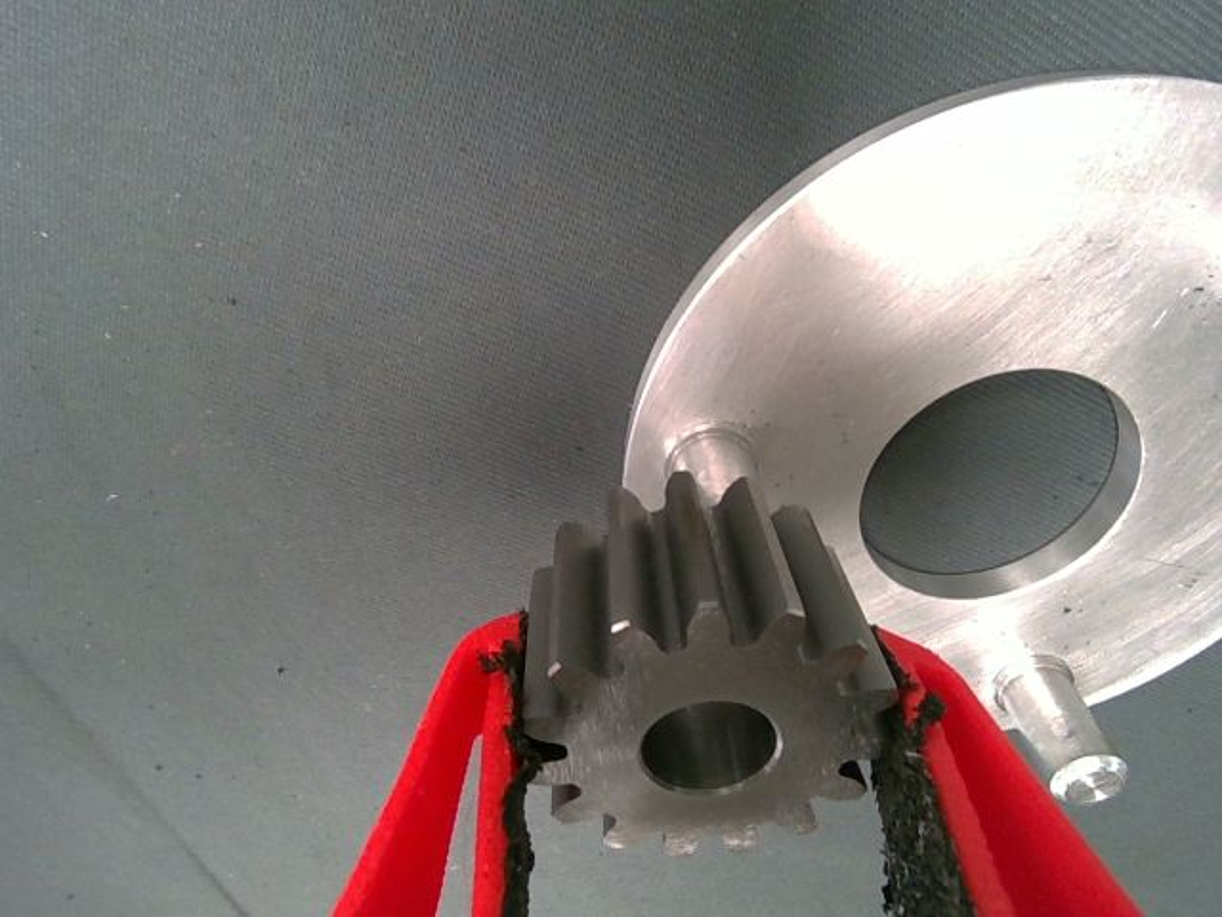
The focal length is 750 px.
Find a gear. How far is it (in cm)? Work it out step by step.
Location: (711, 682)
Endpoints: (523, 713), (863, 617)
Size in the image = √((863 - 523)² + (713 - 617)²) = 353 px
Real size ≈ 3.6 cm
Distance = focal length × real size / size in the image = 750 × 3.6 / 353 = 7.6 cm
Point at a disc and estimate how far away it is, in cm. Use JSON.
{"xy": [1020, 230], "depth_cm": 10.9}
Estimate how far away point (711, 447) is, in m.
0.122
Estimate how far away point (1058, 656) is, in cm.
15.7
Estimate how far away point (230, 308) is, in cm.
11.9
